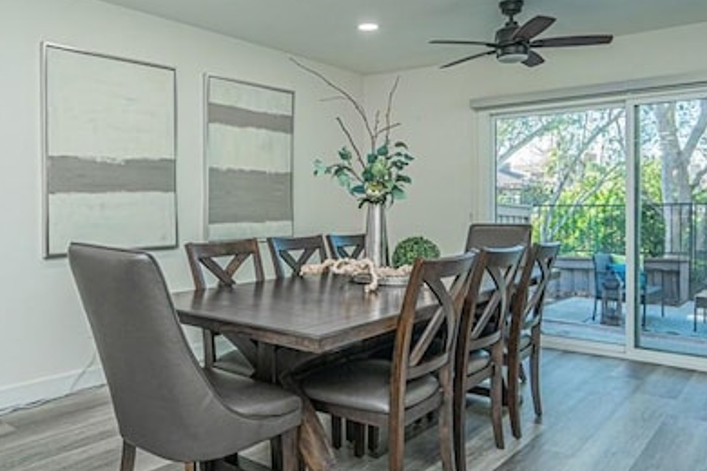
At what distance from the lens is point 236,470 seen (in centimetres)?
249

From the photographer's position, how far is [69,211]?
3.49 meters

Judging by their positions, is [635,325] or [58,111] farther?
[635,325]

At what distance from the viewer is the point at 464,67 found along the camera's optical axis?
5382mm

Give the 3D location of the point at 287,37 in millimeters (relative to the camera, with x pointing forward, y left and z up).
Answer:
(4553, 521, 1550)

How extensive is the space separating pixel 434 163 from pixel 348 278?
267 cm

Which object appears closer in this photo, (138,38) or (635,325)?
(138,38)

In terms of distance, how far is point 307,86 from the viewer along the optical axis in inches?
208

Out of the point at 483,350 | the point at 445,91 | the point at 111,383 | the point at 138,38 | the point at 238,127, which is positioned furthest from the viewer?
the point at 445,91

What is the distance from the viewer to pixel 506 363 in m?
3.24

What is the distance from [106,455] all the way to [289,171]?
292 centimetres

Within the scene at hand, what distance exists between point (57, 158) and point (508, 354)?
2.77 metres

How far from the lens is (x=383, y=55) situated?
5170 mm

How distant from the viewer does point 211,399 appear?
5.97 ft

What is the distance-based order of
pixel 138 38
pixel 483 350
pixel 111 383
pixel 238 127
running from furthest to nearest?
pixel 238 127 → pixel 138 38 → pixel 483 350 → pixel 111 383

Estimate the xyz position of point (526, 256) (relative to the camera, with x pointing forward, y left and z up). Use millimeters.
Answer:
(3131, -874, -100)

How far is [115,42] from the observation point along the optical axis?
3713 mm

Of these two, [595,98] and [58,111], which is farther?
[595,98]

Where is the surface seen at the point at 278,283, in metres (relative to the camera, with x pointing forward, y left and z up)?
(3.12, 0.40, -0.25)

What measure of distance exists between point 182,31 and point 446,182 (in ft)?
8.93

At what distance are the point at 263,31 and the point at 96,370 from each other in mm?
2658

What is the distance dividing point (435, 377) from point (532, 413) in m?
1.27

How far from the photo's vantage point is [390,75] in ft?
19.2
